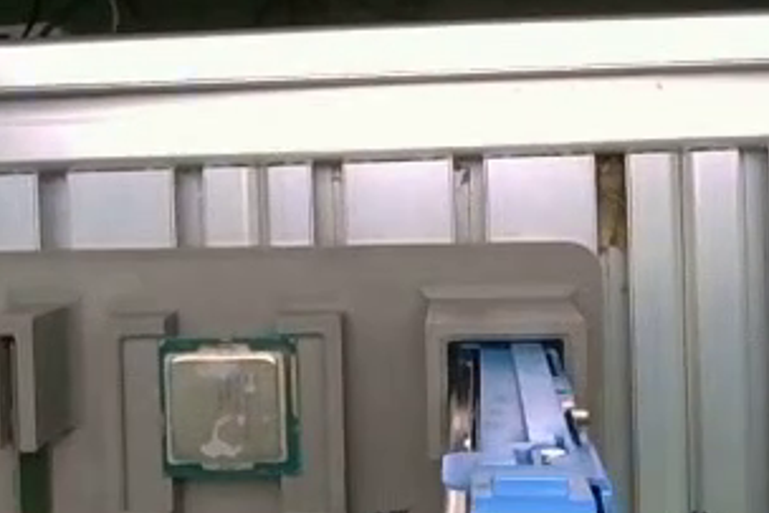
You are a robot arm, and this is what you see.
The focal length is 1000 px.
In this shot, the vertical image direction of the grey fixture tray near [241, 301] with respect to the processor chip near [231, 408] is up.
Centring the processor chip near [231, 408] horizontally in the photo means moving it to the right.
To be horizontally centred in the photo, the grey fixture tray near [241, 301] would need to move right.
